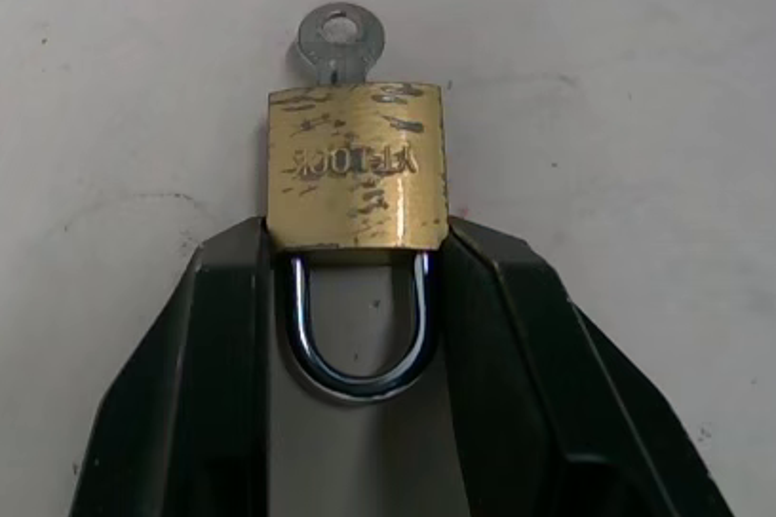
I'm curious how wide the padlock at (354, 145) is. Give it in cm. Return JSON.
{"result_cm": 2.2}

how long the padlock at (354, 145) is? Give it in cm. Return JSON.
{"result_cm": 5.4}

